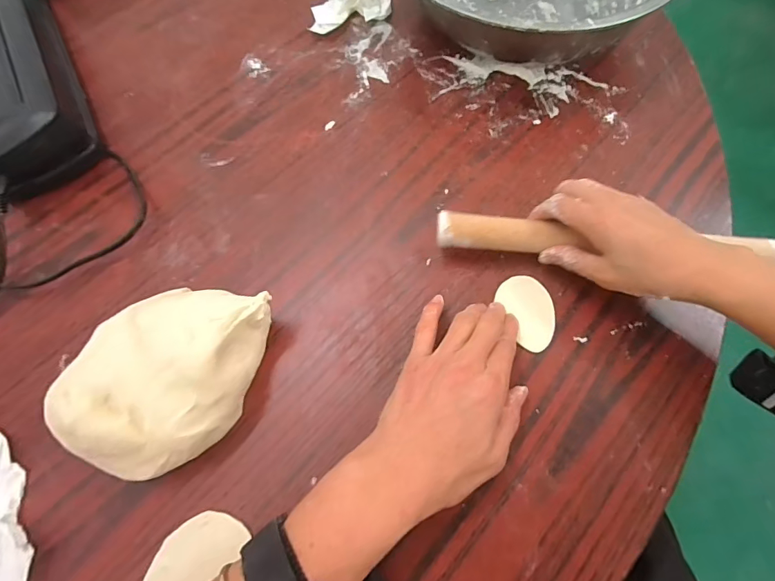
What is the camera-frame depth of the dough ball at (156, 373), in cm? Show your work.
Edges: (49, 387), (250, 387)
Real size parallel to the image plane ≈ 14.6 cm
Size in pixels = 250 - 49 = 201 px
Focal length ≈ 440 px
Distance = focal length · real size / size in pixels = 440 · 14.6 / 201 = 32.0 cm
